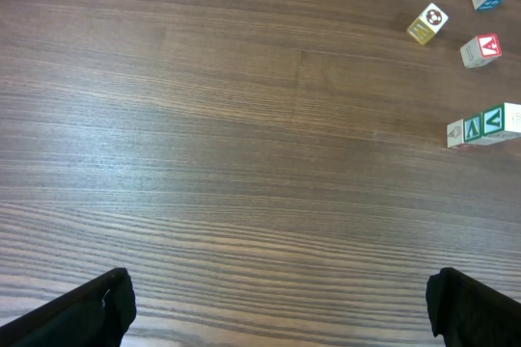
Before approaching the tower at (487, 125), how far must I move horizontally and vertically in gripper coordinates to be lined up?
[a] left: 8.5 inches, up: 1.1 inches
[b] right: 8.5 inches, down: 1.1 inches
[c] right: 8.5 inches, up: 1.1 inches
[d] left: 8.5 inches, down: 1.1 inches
b
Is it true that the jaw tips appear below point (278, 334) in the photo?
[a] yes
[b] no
b
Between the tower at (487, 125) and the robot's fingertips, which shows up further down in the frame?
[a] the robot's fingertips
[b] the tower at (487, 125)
a
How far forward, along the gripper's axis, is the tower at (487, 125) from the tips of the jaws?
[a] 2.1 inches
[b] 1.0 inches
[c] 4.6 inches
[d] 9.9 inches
d
